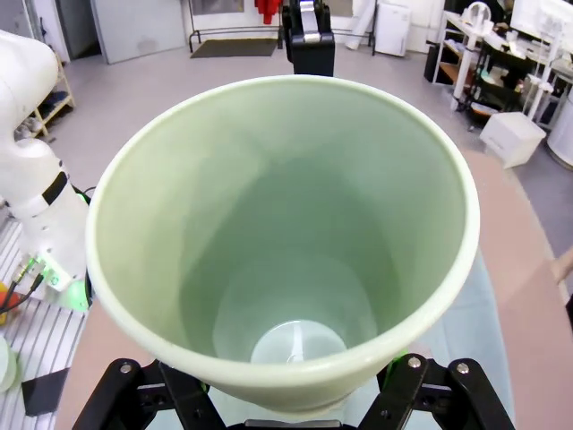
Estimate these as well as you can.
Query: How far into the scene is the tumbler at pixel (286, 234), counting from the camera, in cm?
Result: 14.3 centimetres
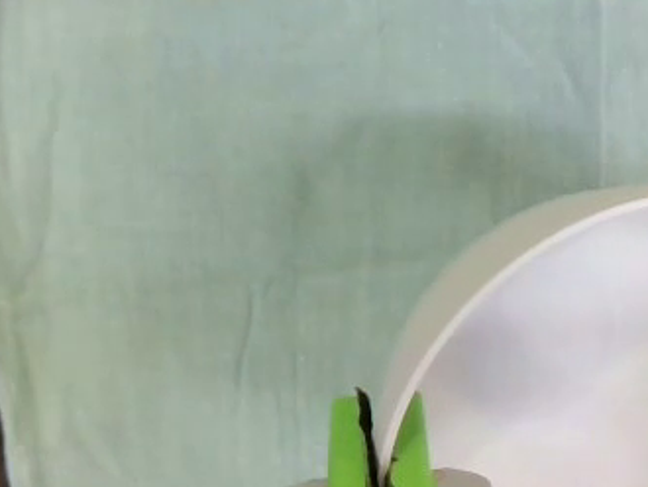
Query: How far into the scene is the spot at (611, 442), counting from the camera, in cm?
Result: 18.3 centimetres
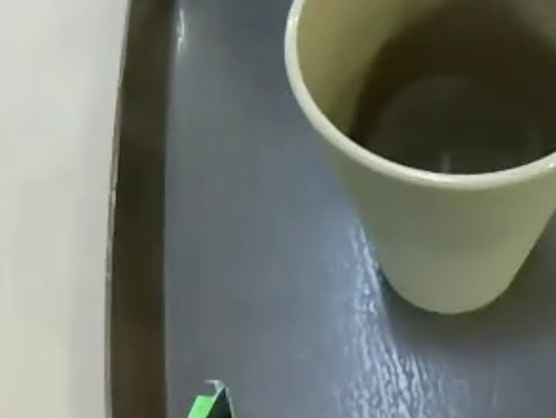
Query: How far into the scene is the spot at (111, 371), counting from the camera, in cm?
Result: 28.9 centimetres
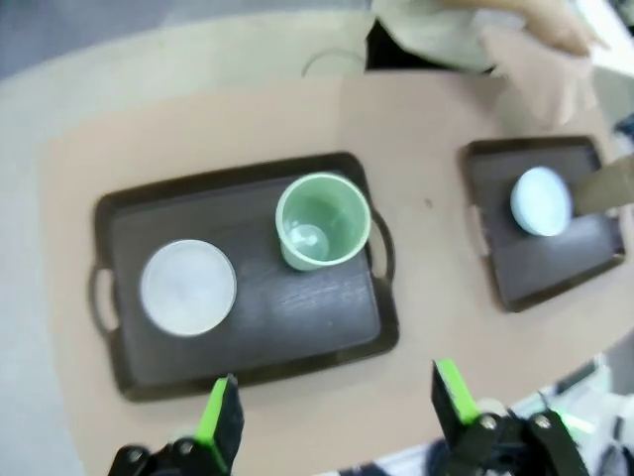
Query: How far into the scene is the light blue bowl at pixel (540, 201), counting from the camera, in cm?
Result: 49.8 centimetres
